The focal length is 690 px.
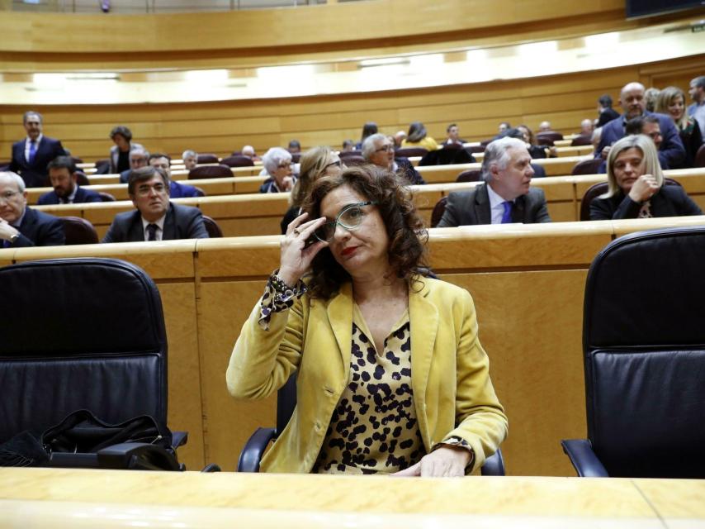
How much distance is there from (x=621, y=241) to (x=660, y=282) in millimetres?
110

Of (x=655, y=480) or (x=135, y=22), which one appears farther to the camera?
(x=135, y=22)

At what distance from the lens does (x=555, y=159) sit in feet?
18.4

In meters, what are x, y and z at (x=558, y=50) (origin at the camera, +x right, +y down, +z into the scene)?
(3.32, -3.44, 11.17)

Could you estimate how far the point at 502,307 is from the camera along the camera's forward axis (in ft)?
6.78

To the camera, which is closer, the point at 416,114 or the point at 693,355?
the point at 693,355

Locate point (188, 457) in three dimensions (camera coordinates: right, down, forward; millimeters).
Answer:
(-537, 632, 2271)

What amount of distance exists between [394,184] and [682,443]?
0.81 m

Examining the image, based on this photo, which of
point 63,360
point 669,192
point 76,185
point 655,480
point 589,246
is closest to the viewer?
point 655,480

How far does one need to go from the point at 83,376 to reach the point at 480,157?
5.92 meters

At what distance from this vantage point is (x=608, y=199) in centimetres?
313

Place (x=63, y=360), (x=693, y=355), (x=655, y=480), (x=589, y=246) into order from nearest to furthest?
(x=655, y=480), (x=693, y=355), (x=63, y=360), (x=589, y=246)

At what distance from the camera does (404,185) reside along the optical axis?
164 cm

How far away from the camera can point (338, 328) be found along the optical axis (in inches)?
58.2

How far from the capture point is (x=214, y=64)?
40.2 feet

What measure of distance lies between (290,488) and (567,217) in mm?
3720

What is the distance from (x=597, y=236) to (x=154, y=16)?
11.6 meters

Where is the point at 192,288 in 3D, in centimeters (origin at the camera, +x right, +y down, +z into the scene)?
(-51, 8, 223)

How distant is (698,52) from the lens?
397 inches

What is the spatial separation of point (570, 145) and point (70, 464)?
862cm

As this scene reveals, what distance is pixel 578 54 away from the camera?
11070 mm

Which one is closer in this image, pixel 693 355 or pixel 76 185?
pixel 693 355

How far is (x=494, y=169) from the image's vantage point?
3.31 meters
